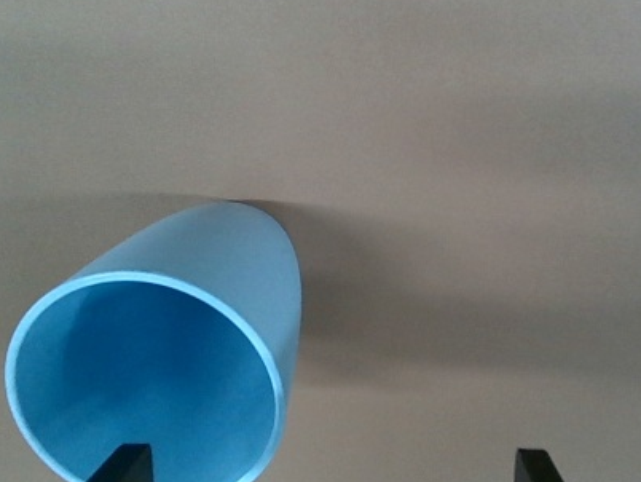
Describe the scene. A blue, cup-shaped container sits at the lower left of a plain greyish-beige surface, with its open end facing the camera. Soft shadows spread from it across the surface. Two dark gripper tips show at the bottom edge, one of them overlapping the container's opening.
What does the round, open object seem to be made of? Probably plastic.
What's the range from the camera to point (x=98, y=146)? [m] 0.260
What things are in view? A blue cup-like container and two dark gripper tips on a plain greyish-beige surface.
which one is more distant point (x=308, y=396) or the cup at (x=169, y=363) point (x=308, y=396)
